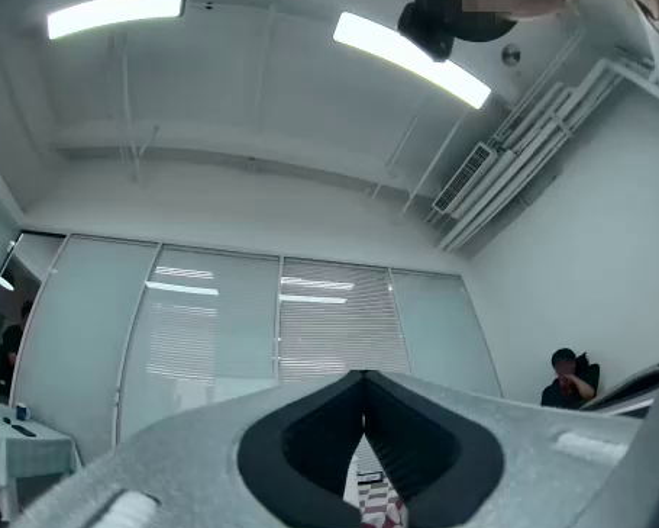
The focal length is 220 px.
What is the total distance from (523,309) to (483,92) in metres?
2.153

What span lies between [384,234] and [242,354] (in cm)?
195.8

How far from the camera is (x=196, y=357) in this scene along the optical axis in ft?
4.564

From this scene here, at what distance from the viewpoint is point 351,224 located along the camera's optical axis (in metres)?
2.522

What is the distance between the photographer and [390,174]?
2479mm

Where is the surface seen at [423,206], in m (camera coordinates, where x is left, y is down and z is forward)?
(-1.414, -0.891, 3.067)

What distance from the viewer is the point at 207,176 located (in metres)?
2.415

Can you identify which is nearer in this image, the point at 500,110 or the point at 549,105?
the point at 549,105

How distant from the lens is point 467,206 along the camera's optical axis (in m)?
2.193

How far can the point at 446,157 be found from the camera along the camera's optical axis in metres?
2.346

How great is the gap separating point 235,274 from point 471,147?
3009 millimetres

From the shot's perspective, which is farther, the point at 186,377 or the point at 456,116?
the point at 456,116

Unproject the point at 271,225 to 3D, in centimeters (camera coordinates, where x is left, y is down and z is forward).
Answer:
(59.4, -38.9, 222.8)

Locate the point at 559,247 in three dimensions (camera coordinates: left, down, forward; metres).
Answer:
(-2.262, -0.182, 1.449)

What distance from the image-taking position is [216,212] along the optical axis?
2157 millimetres

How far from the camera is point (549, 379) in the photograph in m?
1.272

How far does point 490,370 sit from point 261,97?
3680mm

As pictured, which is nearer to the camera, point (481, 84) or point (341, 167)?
point (481, 84)

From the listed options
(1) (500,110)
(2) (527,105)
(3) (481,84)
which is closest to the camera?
(3) (481,84)

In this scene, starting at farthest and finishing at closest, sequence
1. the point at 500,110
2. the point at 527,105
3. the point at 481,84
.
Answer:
1. the point at 500,110
2. the point at 527,105
3. the point at 481,84

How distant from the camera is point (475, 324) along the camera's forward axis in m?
2.098

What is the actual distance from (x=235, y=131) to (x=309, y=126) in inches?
31.29

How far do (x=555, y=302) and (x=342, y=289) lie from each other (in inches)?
83.71
